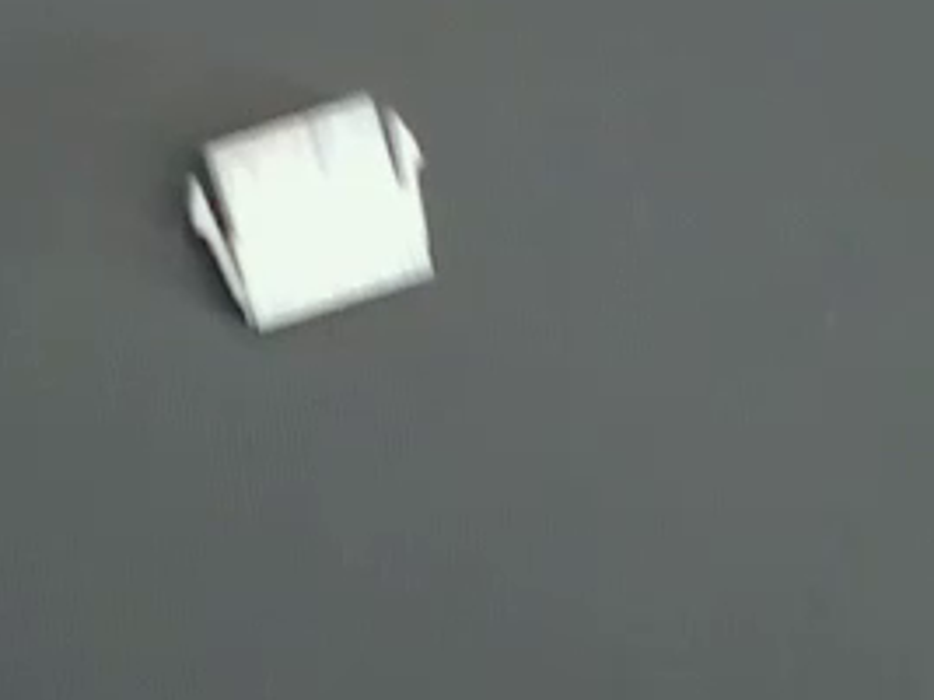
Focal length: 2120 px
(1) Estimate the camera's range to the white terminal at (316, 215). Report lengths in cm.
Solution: 27.8 cm
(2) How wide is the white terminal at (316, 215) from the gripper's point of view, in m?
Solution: 0.029 m
